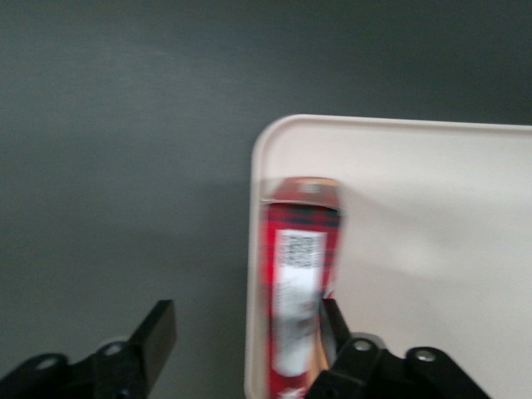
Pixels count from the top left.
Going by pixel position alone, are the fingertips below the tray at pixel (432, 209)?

yes

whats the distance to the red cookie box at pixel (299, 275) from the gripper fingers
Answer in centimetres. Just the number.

3.2

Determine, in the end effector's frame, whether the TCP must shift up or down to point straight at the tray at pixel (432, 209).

up

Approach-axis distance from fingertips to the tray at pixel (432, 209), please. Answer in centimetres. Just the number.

8.9

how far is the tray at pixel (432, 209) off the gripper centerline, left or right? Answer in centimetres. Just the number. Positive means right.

13.9

